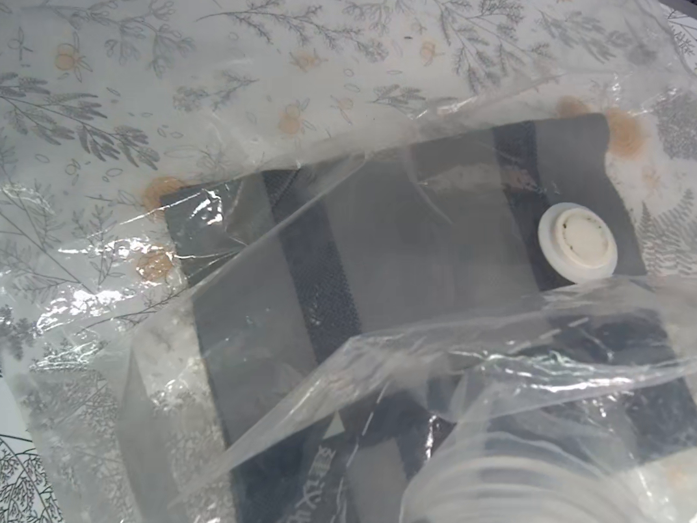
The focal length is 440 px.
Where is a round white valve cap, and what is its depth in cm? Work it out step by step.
Position in the image: (575, 237)
Opposite edges: (569, 203), (585, 281)
Span in the image = √((585 - 569)² + (281 - 203)²) = 80 px
Real span ≈ 5.4 cm
Depth = focal length × real span / span in the image = 440 × 5.4 / 80 = 29.7 cm
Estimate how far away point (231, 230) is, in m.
0.28
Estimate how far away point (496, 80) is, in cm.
33.7
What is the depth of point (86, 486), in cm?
24.0
